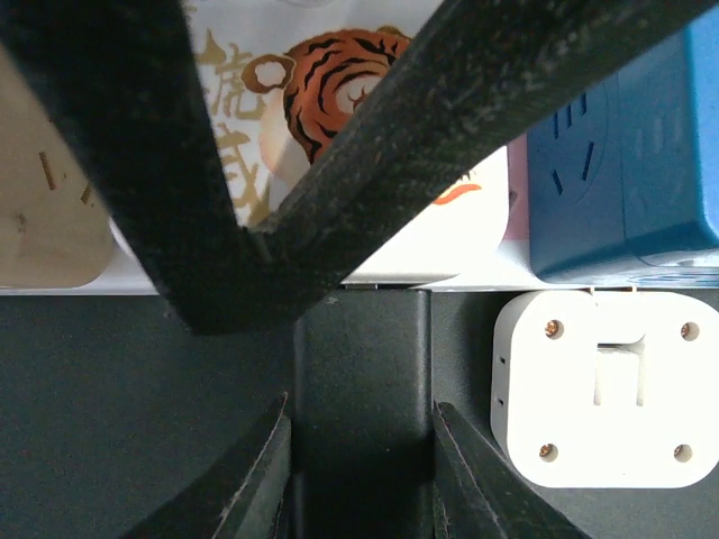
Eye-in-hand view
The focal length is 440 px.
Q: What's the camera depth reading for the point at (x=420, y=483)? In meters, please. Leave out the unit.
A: 0.078
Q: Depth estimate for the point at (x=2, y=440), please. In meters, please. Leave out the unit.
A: 0.136
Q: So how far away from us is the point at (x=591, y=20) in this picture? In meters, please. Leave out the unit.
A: 0.034
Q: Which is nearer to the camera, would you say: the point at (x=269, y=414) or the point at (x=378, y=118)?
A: point at (x=378, y=118)
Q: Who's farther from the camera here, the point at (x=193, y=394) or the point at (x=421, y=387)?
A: point at (x=193, y=394)
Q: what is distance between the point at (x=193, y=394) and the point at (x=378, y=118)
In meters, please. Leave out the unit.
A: 0.123
